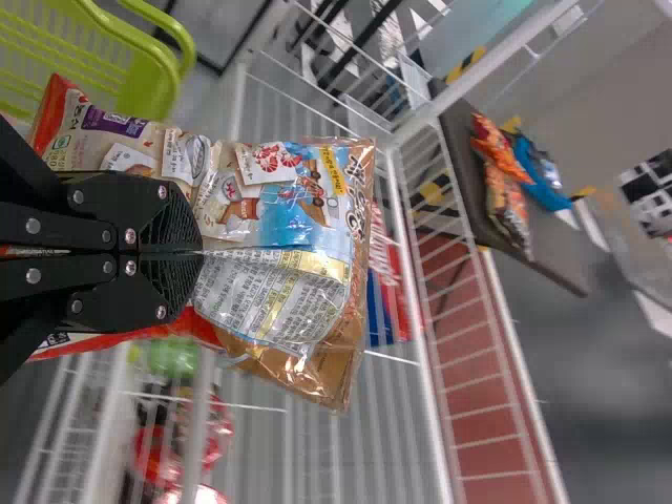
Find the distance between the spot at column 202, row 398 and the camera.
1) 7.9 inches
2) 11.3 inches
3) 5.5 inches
2)
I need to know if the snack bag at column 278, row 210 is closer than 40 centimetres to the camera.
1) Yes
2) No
1)
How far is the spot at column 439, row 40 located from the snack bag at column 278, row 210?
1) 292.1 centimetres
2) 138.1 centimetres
1)
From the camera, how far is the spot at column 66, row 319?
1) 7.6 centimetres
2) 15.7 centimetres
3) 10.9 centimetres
3)
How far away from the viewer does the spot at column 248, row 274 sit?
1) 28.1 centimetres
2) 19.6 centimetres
2)
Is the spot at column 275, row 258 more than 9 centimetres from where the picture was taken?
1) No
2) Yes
2)
